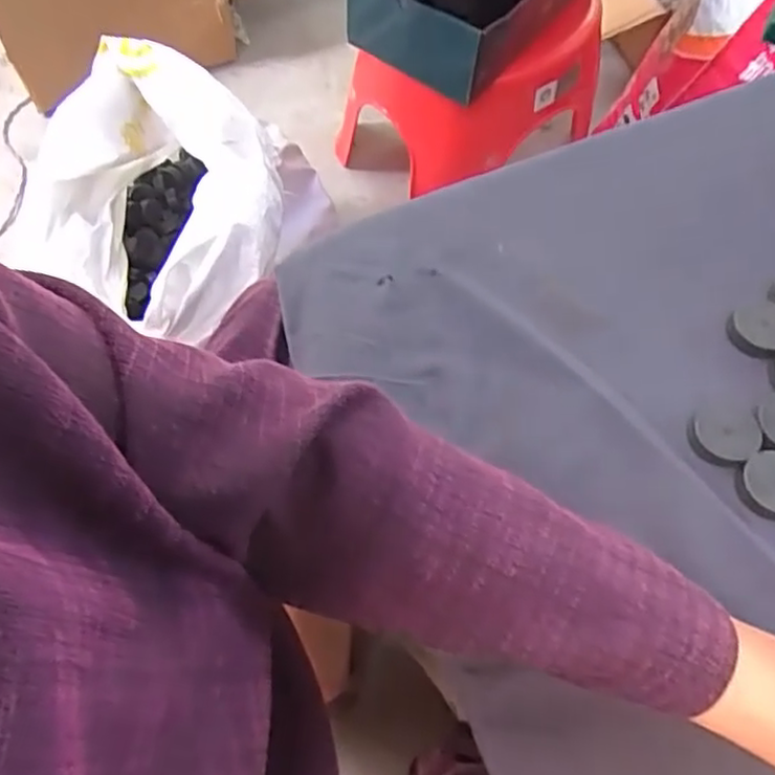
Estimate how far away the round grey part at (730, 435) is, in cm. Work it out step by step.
Edges: (690, 435), (762, 436)
True span ≈ 3.9 cm
Apparent span = √((762 - 690)² + (436 - 435)²) = 72 px
Focal length ≈ 700 px
Distance = focal length · true span / apparent span = 700 · 3.9 / 72 = 37.9 cm
